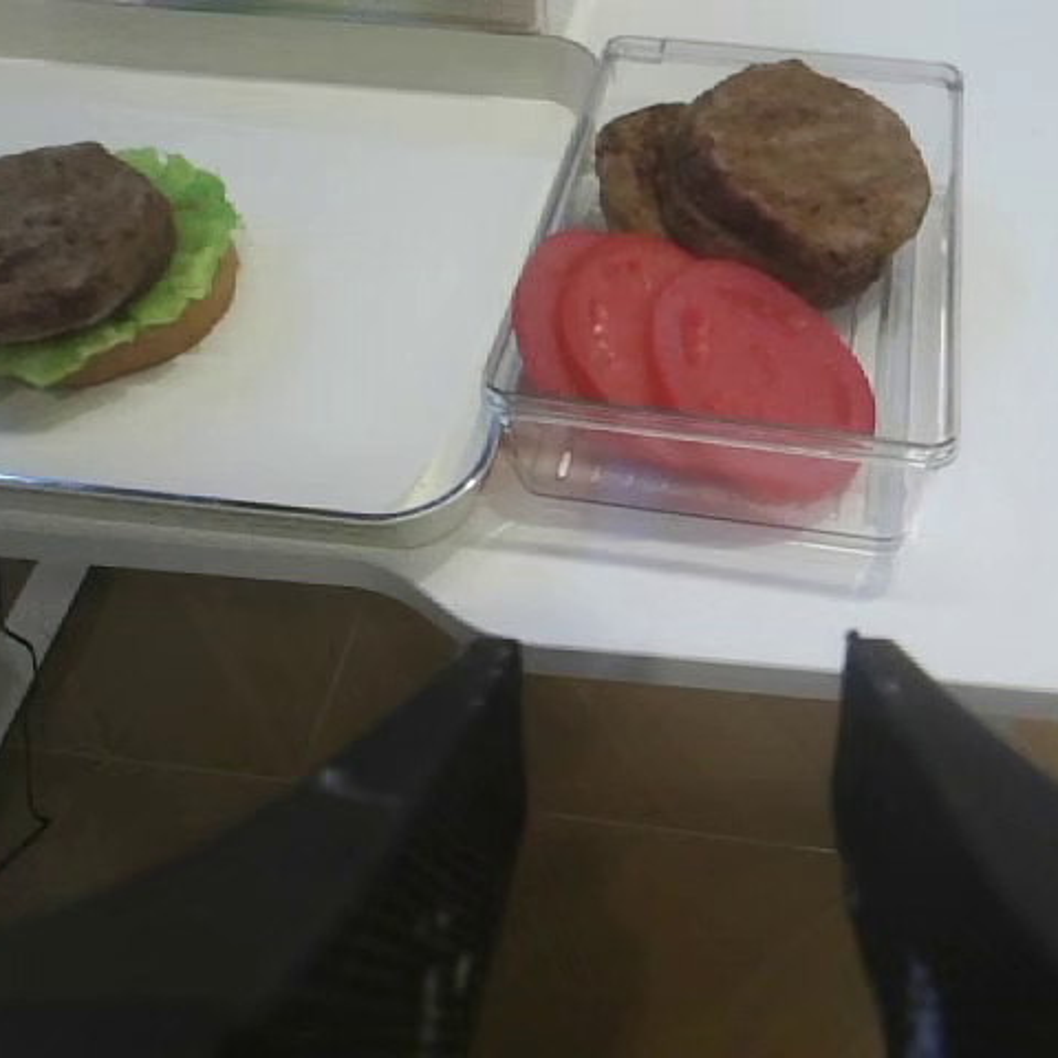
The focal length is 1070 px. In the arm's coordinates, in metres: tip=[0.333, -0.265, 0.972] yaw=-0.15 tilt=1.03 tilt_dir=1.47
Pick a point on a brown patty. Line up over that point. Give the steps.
Brown patty: pixel (790, 155)
Where the gripper would land: below the picture
Error right in the picture ≈ 0.029 m
Error up in the picture ≈ 0.272 m
Picture right, in the arm's axes = (cos(yaw), sin(yaw)) = (cos(-0.15), sin(-0.15)) = (0.989, -0.149)
Picture up, in the arm's axes = (-sin(yaw), cos(yaw)) = (0.149, 0.989)
Move = error right × picture right + error up × picture up = 0.029 × (0.989, -0.149) + 0.272 × (0.149, 0.989) = (0.069, 0.265) m
Target = tip + move = (0.333, -0.265) + (0.069, 0.265) = (0.402, 0.000) m
Distance to move = √(0.069² + 0.265²) = 0.274 m
Lined up already (within 0.02 m)? 0.274 ≥ 0.02, so no
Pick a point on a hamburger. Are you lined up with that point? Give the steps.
Hamburger: pixel (102, 252)
Where the gripper would land: below the picture
Error right in the picture ≈ -0.189 m
Error up in the picture ≈ 0.217 m
Picture right, in the arm's axes = (cos(yaw), sin(yaw)) = (cos(-0.15), sin(-0.15)) = (0.989, -0.149)
Picture up, in the arm's axes = (-sin(yaw), cos(yaw)) = (0.149, 0.989)
Move = error right × picture right + error up × picture up = -0.189 × (0.989, -0.149) + 0.217 × (0.149, 0.989) = (-0.155, 0.243) m
Target = tip + move = (0.333, -0.265) + (-0.155, 0.243) = (0.178, -0.022) m
Distance to move = √((-0.155)² + 0.243²) = 0.288 m
Lined up (within 0.02 m)? 0.288 ≥ 0.02, so no
